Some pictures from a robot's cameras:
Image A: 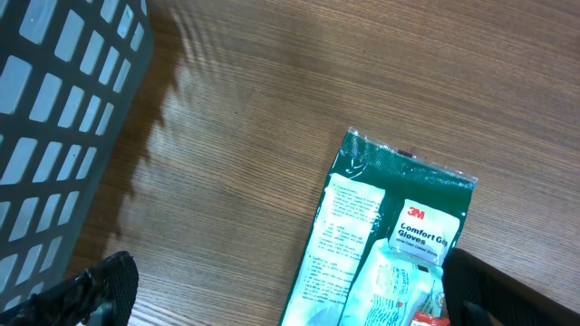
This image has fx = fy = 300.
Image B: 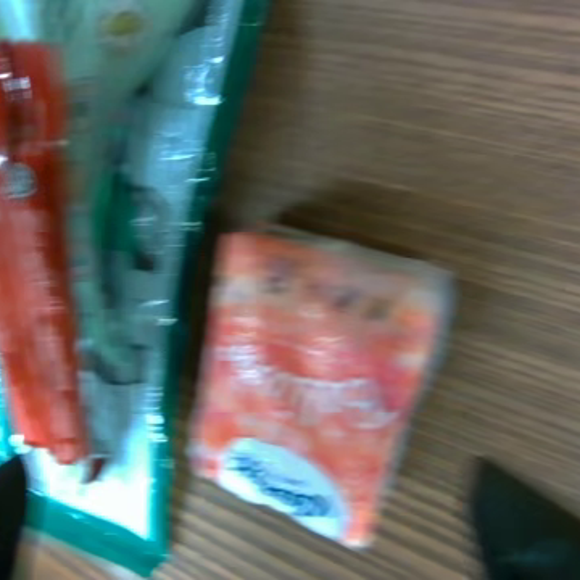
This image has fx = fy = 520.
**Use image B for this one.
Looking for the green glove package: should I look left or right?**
left

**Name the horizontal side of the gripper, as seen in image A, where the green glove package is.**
right

